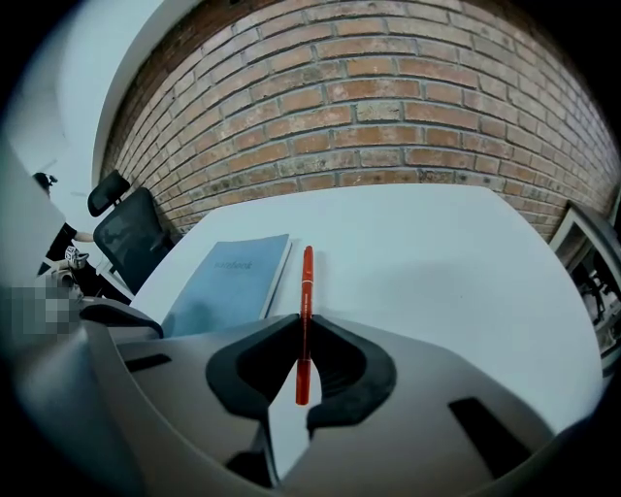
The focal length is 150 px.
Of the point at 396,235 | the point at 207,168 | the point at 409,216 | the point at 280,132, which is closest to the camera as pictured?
the point at 396,235

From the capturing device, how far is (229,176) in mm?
473

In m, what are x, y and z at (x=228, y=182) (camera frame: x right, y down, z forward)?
(-0.298, -0.235, 0.491)

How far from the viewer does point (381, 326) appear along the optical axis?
0.106 m

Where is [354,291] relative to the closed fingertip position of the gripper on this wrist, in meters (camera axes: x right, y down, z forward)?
(0.053, -0.007, 0.030)

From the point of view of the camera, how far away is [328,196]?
0.297 m

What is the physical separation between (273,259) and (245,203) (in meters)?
0.284

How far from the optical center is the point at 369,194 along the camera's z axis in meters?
0.268

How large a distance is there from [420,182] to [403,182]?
5.6 cm

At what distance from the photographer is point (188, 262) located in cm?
23.6

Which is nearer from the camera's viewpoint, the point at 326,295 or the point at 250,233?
the point at 326,295

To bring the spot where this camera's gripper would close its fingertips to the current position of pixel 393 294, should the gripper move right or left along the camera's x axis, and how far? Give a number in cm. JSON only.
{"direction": "right", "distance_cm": 8.8}

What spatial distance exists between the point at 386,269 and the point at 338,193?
20.4cm

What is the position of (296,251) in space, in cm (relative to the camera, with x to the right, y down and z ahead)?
(-1.5, 1.0, 19.6)

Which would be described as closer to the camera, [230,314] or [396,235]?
[230,314]

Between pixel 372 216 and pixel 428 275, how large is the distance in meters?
0.120

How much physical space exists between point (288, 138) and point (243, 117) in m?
0.157

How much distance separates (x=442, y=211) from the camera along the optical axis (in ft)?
0.614

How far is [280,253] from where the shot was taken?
17.7 cm

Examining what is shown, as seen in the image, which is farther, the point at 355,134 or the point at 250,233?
the point at 355,134

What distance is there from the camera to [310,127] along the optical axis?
32.8 cm

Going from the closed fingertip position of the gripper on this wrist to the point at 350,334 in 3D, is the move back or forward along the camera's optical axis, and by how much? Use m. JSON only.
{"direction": "back", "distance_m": 0.032}

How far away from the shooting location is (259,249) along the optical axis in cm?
19.7

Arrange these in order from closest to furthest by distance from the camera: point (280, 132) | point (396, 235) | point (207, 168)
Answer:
point (396, 235), point (280, 132), point (207, 168)

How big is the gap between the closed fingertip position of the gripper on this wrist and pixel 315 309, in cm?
3.1

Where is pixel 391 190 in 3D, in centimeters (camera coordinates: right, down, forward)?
(17.0, -10.8, 26.3)

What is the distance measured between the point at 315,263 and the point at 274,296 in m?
0.061
